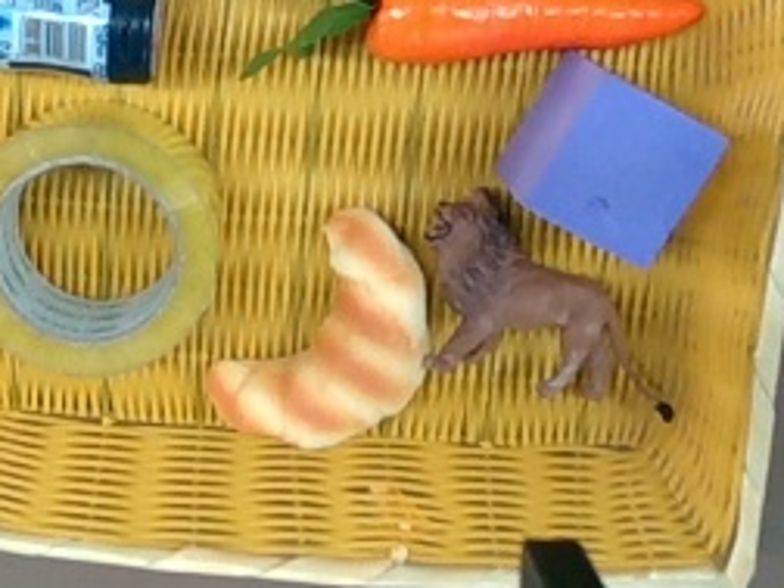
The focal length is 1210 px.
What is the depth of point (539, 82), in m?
0.53
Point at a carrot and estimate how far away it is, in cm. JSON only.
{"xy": [424, 14], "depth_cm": 48.9}
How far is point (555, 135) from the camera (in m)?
0.48
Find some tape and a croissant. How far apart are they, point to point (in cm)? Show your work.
Tape: at (45, 325), depth: about 51.5 cm
Croissant: at (315, 396), depth: about 52.6 cm
Offset across the image: about 12.1 cm
Depth offset = 52.6 - 51.5 = 1.1 cm
Distance = sqrt(offset across the image^2 + depth offset^2) = sqrt(12.1^2 + 1.1^2) = 12.1 cm
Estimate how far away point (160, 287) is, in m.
0.53
